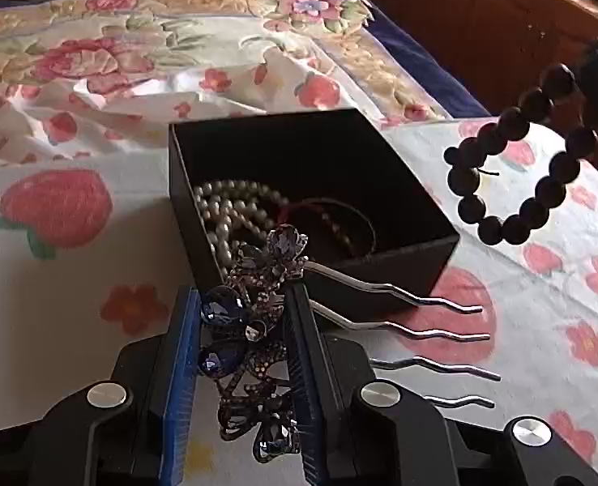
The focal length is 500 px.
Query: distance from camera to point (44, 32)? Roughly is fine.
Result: 103 cm.
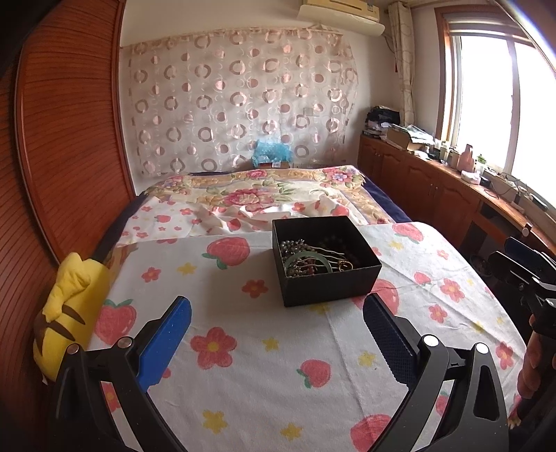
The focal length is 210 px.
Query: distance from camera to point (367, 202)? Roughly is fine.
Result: 112 cm.
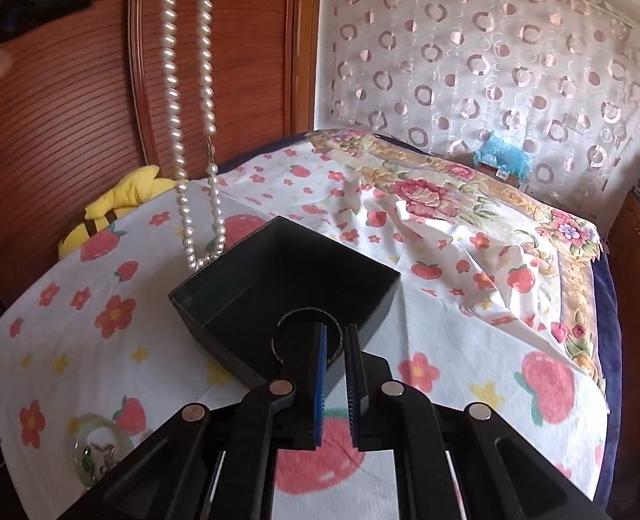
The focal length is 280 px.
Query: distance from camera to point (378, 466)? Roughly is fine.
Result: 15 cm.
